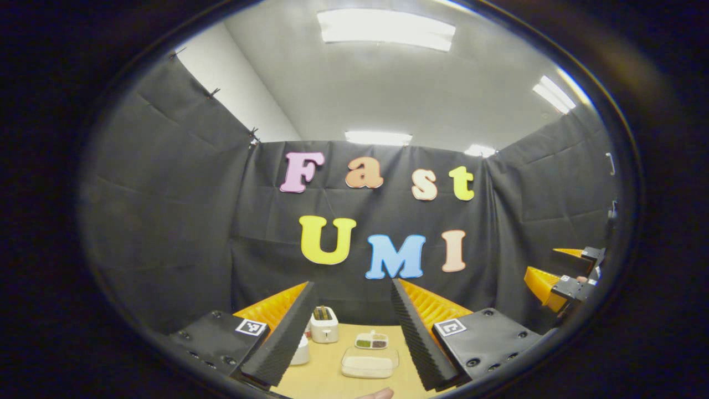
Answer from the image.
Compared with pixel (x=384, y=69), is pixel (x=230, y=109) closer to the camera?
yes

what's the real distance pixel (x=320, y=185) to pixel (x=384, y=69)
In m, please.
1.9

How far are pixel (x=342, y=263) and pixel (x=397, y=131) from each other? In m, please.
2.8

Using depth, how far is pixel (x=370, y=78) from pixel (x=230, y=109)? In m, please.
1.8

Depth to pixel (x=342, y=263), please. In m, please.
1.0

